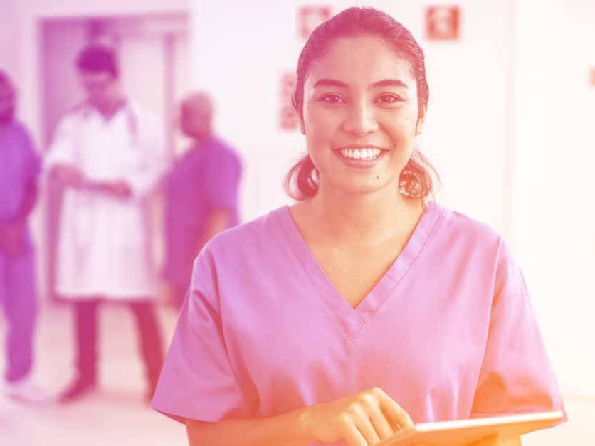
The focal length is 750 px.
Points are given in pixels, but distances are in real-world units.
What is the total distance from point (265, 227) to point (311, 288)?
118 mm

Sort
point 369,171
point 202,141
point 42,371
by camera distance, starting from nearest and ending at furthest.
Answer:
point 369,171 → point 202,141 → point 42,371

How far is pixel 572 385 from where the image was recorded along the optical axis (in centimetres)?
306

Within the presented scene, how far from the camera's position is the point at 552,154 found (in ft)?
9.87

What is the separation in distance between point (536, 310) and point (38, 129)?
3099 mm

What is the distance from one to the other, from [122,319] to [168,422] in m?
1.78

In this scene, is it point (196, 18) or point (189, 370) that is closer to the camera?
point (189, 370)

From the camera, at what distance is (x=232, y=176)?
275 centimetres

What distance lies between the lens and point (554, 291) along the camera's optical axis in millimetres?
3054

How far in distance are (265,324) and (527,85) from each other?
7.64ft

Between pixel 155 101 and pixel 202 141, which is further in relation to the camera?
pixel 155 101

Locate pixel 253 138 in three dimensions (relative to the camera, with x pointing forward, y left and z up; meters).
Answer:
(3.53, 0.21, 0.40)

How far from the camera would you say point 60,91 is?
4.73m

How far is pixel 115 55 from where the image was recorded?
2970 millimetres

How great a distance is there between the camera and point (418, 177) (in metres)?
1.10

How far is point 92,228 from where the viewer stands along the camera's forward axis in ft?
9.87

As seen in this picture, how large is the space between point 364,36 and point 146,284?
87.8 inches

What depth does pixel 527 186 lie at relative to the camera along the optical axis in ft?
10.0

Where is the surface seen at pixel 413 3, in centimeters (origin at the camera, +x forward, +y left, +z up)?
(310, -48, 90)

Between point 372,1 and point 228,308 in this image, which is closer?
point 228,308

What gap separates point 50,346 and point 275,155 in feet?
5.02

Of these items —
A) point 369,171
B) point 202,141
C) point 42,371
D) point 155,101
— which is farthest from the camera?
point 155,101

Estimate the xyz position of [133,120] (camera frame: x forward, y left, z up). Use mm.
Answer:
(2985, 661, 413)
